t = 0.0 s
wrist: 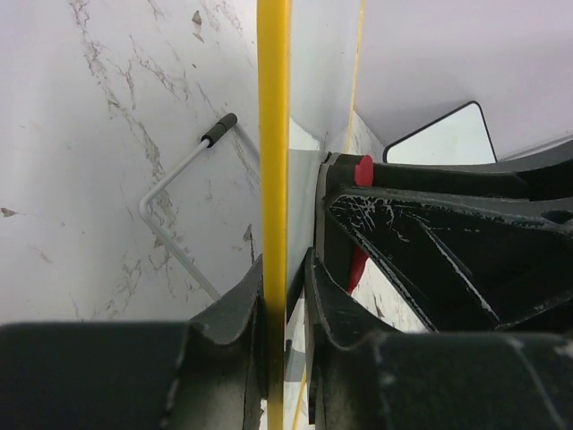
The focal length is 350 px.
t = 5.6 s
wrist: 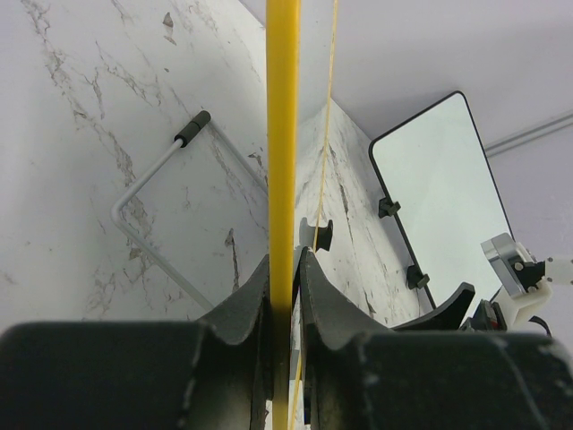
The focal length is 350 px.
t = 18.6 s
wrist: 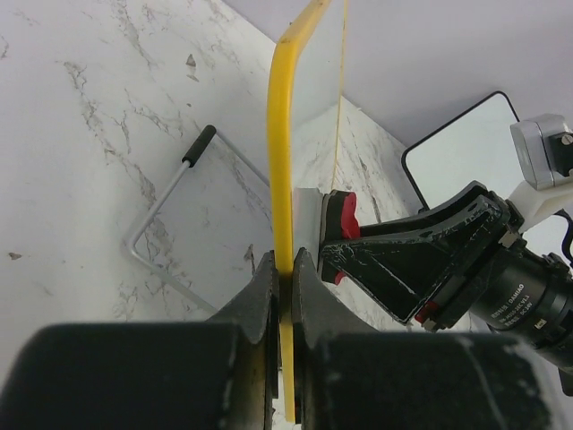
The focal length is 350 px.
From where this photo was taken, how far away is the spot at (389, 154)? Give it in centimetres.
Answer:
66.7cm
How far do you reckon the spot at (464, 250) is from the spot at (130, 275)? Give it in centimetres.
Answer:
20.6cm
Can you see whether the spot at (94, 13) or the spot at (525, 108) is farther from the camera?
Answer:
the spot at (525, 108)
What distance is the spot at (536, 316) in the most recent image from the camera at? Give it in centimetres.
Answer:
21.9cm
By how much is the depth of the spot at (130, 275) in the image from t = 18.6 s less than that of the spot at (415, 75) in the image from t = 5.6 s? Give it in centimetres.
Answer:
42.1cm
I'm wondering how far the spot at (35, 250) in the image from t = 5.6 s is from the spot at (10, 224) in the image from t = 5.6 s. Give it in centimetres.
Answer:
1.5cm
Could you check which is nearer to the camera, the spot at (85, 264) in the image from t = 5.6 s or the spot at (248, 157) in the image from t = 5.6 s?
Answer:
the spot at (85, 264) in the image from t = 5.6 s
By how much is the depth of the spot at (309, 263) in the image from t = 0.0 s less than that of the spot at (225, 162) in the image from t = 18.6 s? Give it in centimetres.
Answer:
19.2cm
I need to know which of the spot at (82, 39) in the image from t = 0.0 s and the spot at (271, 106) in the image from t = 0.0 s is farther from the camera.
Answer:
the spot at (82, 39) in the image from t = 0.0 s
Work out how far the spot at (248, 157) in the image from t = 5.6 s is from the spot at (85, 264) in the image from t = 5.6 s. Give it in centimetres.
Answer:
19.2cm
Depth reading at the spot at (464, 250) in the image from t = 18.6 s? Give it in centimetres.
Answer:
21.6cm
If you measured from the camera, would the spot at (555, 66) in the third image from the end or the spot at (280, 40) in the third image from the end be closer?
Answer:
the spot at (280, 40) in the third image from the end
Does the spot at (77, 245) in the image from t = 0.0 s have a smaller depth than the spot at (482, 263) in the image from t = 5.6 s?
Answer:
yes
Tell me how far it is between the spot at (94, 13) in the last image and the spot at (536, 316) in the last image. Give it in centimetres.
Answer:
39.0cm
